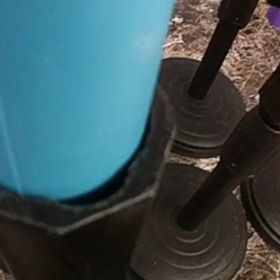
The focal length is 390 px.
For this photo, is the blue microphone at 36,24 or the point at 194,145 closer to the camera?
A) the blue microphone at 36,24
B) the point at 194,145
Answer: A) the blue microphone at 36,24
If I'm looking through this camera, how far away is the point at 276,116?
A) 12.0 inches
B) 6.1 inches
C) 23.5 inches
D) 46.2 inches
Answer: B) 6.1 inches
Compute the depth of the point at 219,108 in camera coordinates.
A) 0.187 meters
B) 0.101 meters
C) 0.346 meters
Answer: C) 0.346 meters
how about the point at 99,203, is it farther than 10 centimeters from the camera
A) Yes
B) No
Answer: B) No
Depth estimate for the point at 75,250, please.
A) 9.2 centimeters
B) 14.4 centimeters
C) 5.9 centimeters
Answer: C) 5.9 centimeters
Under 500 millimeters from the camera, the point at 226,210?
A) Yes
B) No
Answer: A) Yes
